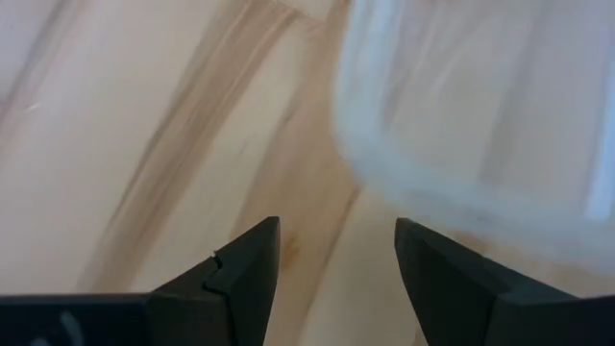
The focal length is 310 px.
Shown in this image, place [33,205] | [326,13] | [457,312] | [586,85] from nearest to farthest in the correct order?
[457,312], [33,205], [326,13], [586,85]

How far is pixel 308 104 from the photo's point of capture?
14.6 centimetres

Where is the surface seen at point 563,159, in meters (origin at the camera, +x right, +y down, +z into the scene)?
(0.138, -0.010, 0.168)

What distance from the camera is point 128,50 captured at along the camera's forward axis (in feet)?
0.440

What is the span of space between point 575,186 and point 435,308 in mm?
148

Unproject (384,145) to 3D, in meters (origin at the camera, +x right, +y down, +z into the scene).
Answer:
(0.036, -0.015, 0.151)

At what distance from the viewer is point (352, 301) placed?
0.472 feet

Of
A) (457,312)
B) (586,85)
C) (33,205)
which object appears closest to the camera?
(457,312)

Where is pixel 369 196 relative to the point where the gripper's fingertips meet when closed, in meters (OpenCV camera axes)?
(0.018, -0.010, 0.039)

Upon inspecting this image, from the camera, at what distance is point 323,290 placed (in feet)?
0.466

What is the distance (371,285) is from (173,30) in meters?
0.148

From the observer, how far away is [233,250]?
79mm

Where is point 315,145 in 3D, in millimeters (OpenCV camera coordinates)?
(2, -15, 146)

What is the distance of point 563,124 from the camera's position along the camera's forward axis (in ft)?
0.556

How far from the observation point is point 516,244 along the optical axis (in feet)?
0.526

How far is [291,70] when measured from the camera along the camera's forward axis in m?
0.146

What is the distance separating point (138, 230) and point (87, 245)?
20 millimetres

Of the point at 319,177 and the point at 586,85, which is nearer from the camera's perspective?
the point at 319,177

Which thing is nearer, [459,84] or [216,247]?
[216,247]

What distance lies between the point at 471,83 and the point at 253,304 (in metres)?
0.153

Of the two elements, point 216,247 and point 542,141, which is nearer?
point 216,247

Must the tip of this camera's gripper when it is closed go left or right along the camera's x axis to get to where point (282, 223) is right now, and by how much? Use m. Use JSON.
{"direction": "left", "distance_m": 0.023}

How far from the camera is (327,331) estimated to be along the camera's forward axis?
0.141 m

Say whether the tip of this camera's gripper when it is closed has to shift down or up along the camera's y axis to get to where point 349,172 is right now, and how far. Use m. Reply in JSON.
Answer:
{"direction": "up", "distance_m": 0.021}

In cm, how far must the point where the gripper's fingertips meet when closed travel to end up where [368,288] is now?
5.2

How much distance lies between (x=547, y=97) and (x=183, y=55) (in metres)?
0.189

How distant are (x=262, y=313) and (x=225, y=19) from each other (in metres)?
0.127
